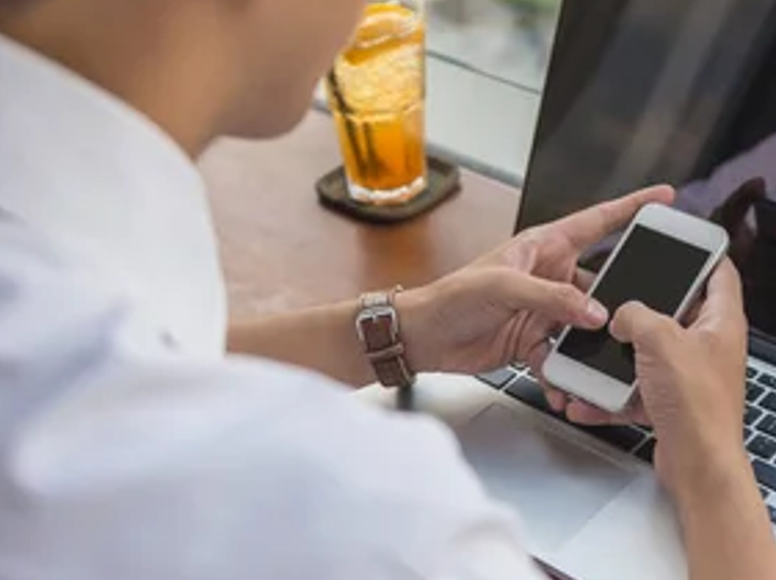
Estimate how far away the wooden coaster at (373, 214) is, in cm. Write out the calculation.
Opposite edges: (318, 201), (460, 184)
True span ≈ 10.6 cm
Span in the image = √((460 − 318)² + (201 − 184)²) = 143 px
Focal length ≈ 1360 px
Depth = focal length × true span ÷ span in the image = 1360 × 10.6 ÷ 143 = 100.8 cm
